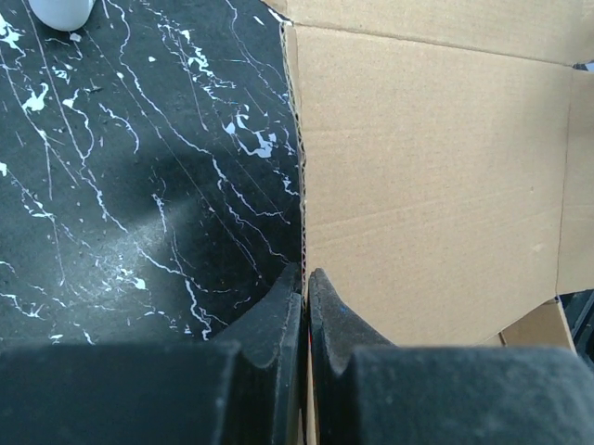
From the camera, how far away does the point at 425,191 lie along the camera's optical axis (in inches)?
8.12

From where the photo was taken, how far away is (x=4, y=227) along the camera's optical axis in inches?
9.21

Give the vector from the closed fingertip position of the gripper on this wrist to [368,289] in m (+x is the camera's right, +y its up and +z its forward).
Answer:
(0.031, -0.013, 0.042)

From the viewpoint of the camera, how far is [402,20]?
177 mm

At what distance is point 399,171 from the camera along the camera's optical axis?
19.3cm

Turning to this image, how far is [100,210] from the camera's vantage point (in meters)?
0.26

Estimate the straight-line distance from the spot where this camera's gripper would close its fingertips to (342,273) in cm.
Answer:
3.6

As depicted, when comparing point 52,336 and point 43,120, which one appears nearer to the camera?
point 52,336

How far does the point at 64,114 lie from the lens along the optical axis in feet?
0.86

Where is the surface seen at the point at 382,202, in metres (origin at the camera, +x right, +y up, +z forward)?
(0.041, 0.009, 0.189)

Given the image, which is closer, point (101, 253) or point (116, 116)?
point (101, 253)

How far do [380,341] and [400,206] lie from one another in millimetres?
126

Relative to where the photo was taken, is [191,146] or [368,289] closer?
[368,289]

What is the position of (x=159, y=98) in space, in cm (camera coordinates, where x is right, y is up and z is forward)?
(-9.8, 8.9, 29.0)

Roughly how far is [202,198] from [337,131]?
0.15 m

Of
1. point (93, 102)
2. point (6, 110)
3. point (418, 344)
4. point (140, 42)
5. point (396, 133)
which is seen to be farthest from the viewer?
point (140, 42)

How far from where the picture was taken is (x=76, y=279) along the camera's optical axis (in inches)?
9.55

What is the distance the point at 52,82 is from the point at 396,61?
0.22 m

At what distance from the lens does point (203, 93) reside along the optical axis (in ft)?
1.00

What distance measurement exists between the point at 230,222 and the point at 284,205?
4.6 cm

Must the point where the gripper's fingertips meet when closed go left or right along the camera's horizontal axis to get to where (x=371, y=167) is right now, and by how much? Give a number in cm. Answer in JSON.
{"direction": "right", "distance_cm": 3.1}

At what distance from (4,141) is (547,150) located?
13.71 inches

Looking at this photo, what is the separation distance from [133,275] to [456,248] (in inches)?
7.80

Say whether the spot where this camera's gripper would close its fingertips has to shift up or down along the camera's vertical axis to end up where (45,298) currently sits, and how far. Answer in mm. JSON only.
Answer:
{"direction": "down", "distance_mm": 25}

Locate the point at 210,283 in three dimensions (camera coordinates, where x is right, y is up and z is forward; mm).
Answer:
(-59, -41, 274)

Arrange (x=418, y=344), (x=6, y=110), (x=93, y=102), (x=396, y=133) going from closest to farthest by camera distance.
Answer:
(x=396, y=133) → (x=418, y=344) → (x=6, y=110) → (x=93, y=102)

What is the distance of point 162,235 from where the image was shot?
26.9 centimetres
